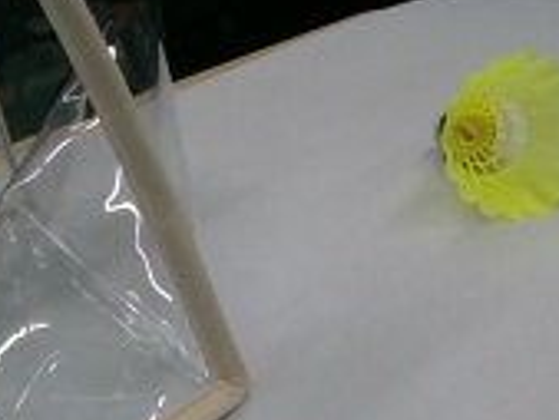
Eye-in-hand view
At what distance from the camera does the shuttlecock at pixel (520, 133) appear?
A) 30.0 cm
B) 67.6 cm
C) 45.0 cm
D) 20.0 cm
A)
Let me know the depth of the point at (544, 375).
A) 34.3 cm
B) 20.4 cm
B)
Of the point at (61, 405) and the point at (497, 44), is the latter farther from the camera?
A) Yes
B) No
A)
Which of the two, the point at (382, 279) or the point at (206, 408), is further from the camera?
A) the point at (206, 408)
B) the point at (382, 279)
B)
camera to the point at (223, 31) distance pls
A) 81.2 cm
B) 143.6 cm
B)
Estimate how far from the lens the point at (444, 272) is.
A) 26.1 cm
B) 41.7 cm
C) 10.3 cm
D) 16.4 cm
A)
